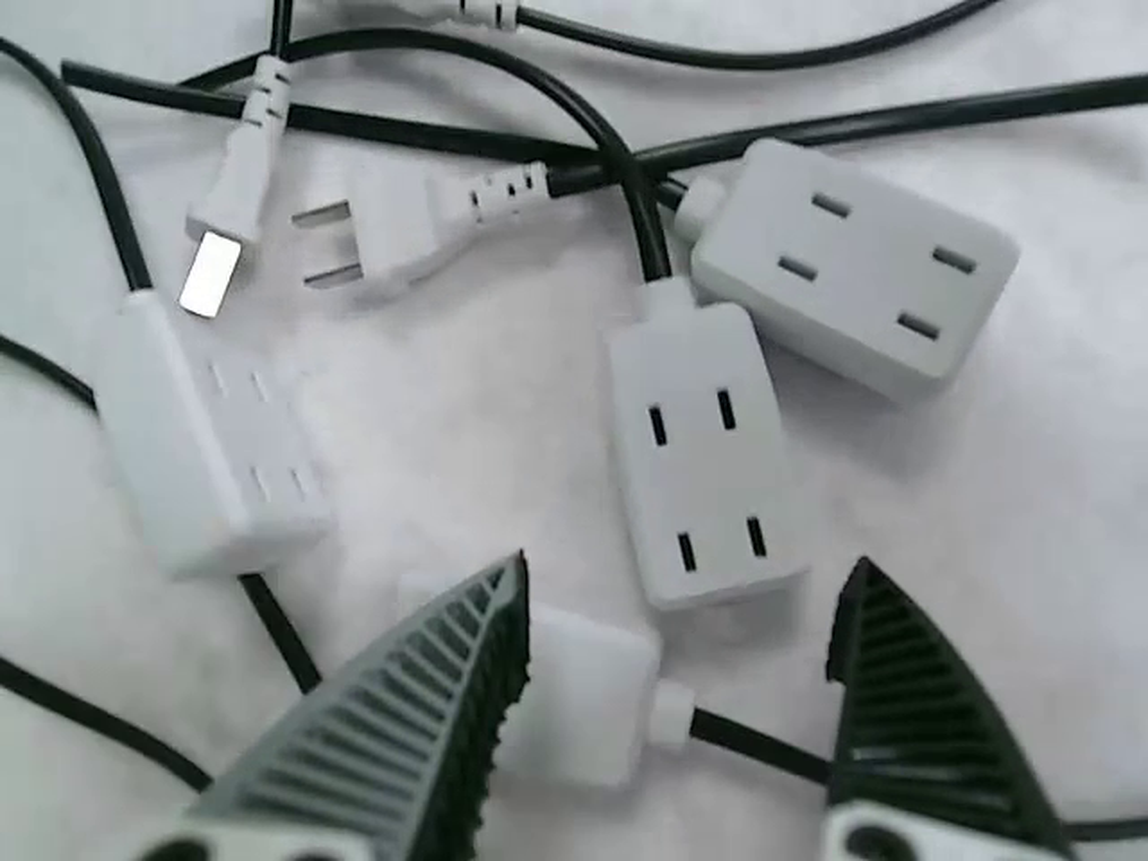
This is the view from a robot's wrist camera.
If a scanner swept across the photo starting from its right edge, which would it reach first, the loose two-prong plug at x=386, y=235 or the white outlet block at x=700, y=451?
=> the white outlet block
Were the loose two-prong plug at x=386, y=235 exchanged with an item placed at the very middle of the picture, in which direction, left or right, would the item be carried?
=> left
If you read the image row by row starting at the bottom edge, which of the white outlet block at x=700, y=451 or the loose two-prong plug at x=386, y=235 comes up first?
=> the white outlet block
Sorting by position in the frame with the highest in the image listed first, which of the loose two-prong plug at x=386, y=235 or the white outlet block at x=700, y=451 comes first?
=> the loose two-prong plug
